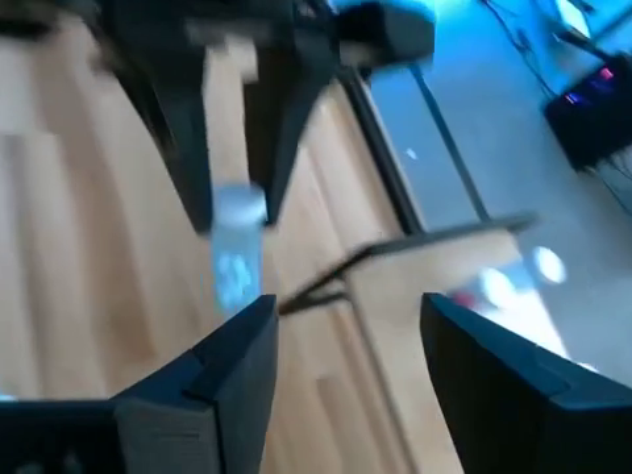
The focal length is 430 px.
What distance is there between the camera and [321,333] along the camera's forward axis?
1.468 ft

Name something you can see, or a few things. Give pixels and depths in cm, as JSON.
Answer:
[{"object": "held bottle", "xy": [238, 250], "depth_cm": 17.2}]

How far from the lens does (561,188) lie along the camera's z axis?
2.440 meters

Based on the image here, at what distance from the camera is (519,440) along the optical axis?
6.5 cm

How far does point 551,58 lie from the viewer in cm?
298.8

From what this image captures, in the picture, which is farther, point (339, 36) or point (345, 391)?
point (345, 391)

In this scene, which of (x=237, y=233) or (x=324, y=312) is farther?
(x=324, y=312)

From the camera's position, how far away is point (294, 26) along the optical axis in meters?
0.179

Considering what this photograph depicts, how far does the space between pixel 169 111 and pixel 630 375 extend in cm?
258.6

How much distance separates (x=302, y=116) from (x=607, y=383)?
15.8 centimetres

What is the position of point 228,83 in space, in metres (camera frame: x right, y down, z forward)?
(-0.107, -0.187, 0.519)

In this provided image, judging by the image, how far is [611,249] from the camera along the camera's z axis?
95.69 inches

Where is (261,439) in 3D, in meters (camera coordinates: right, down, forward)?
(-0.011, 0.041, 0.086)

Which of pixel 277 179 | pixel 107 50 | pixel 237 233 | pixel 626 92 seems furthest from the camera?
pixel 626 92

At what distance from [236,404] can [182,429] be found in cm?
2.0

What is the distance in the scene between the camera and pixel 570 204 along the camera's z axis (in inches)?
95.08

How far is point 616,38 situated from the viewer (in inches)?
118.49

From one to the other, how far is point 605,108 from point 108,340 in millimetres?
2856
